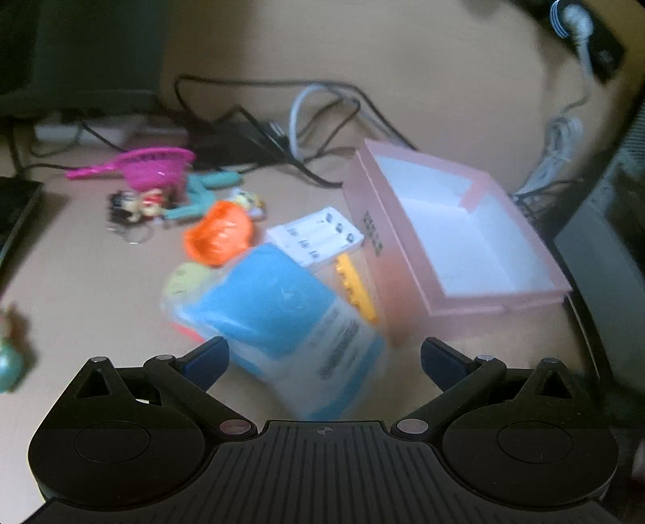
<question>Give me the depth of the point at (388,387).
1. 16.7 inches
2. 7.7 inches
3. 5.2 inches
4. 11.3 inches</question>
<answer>2</answer>
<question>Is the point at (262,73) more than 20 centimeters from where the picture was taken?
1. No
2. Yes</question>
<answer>2</answer>
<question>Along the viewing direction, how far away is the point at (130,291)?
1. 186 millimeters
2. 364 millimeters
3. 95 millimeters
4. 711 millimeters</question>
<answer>1</answer>
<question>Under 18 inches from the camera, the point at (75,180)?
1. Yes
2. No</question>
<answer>1</answer>
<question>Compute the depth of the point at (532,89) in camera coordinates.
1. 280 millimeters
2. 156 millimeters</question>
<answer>1</answer>
